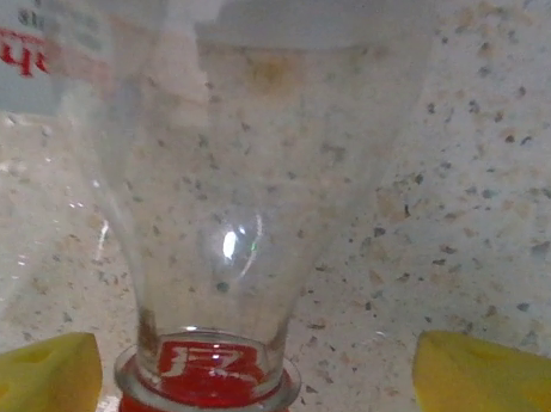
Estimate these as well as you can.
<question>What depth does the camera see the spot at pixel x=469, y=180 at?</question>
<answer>0.103 m</answer>
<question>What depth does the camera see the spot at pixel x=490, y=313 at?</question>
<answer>0.105 m</answer>
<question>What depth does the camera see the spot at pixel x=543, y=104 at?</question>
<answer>0.099 m</answer>
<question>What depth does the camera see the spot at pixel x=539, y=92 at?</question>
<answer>0.099 m</answer>
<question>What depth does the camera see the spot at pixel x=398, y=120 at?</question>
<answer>0.104 m</answer>
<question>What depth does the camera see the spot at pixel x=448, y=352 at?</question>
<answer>0.082 m</answer>
